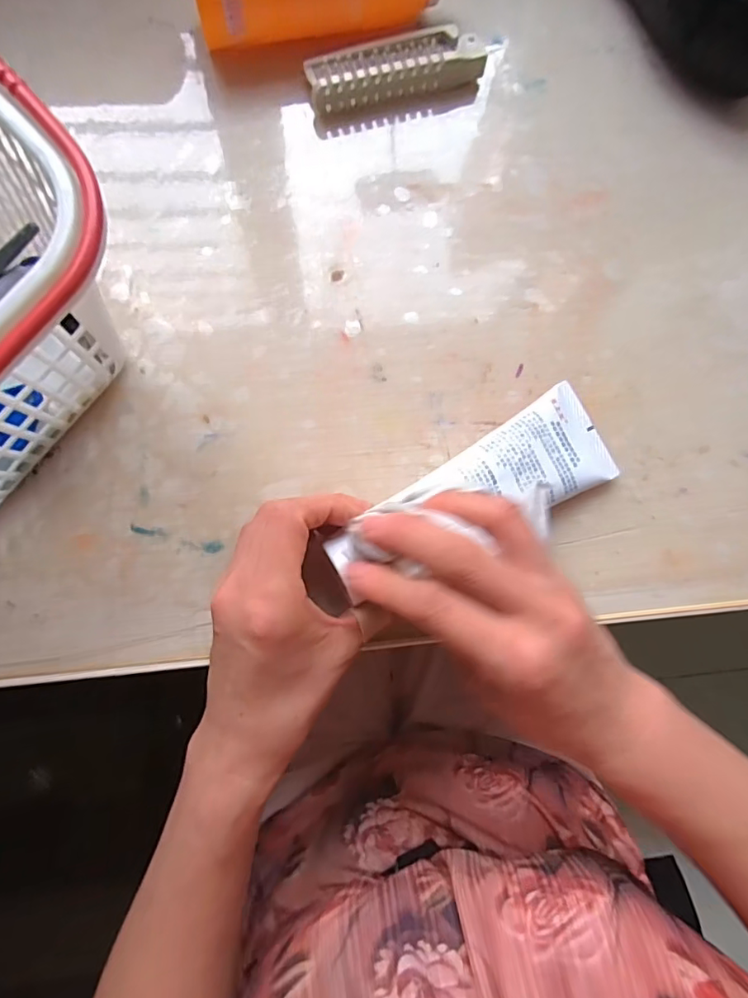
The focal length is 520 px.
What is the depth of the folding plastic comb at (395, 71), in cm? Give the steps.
Edges: (309, 91), (486, 47)
Physical span: about 11.1 cm
Apparent span = sqrt((486 - 309)^2 + (91 - 47)^2) = 182 px
Depth = focal length * physical span / apparent span = 520 * 11.1 / 182 = 31.7 cm
